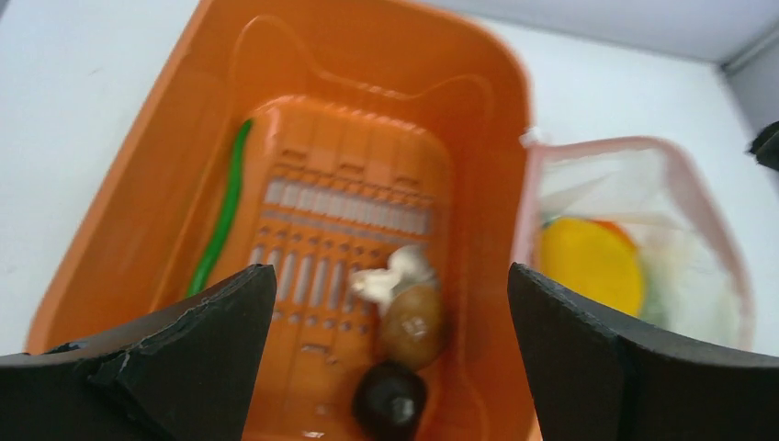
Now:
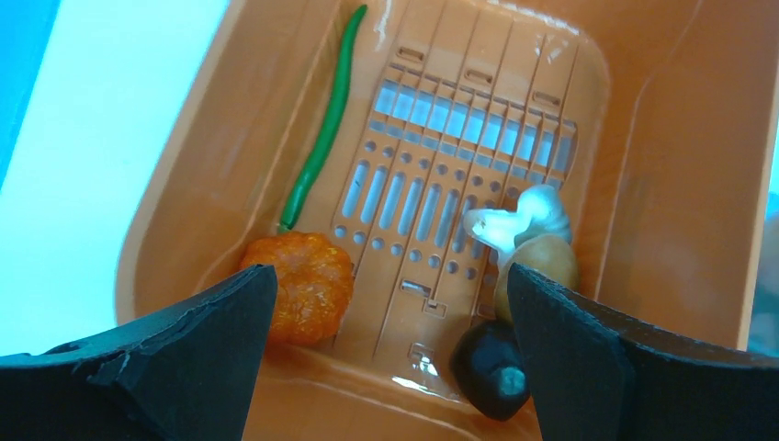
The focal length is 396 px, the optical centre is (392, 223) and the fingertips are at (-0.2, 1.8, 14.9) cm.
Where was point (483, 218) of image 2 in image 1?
[362, 277]
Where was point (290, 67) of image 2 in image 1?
[187, 170]
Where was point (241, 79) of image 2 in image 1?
[145, 180]
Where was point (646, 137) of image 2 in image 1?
[478, 201]
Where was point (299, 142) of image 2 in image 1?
[198, 233]
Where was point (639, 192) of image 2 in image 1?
[480, 241]
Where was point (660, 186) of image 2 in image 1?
[491, 234]
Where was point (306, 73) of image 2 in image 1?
[201, 174]
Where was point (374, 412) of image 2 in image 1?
out of view
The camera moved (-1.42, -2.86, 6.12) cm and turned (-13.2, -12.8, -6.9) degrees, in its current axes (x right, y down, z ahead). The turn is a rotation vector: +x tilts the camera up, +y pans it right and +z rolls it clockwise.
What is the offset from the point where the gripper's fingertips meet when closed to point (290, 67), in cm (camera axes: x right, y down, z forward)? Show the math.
Same point in image 1: (187, 170)
Lens distortion: small
Without the rotation = (187, 170) rotated by (13.2, 12.8, 6.9) degrees = (293, 62)
Shift in y = 62 - 67 = -5 px, too small to triangulate
Depth by eye ≈ 28.1 cm
Right of the camera = (x - centre x) * depth / focal length = (290 - 392) * 28.1 / 396 = -7.2 cm
Down from the camera = (y - centre y) * depth / focal length = (67 - 223) * 28.1 / 396 = -11.1 cm
From the fingertips = (right, down, depth) - fingertips = (-7.2, -11.1, 28.1) - (-0.2, 1.8, 14.9) = (-7.0, -12.9, 13.2) cm
Between the fingers? no
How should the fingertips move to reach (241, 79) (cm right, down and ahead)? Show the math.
Same point in image 1: (145, 180)
Lens distortion: small, but there's too little parallax to triangulate reliably
Depth by eye ≈ 22.2 cm
Right of the camera ≈ -8.6 cm
Down from the camera ≈ -8.2 cm
From the fingertips = (right, down, depth) - fingertips = (-8.6, -8.2, 22.2) - (-0.2, 1.8, 14.9) = (-8.4, -10.0, 7.3) cm
Between the fingers? no
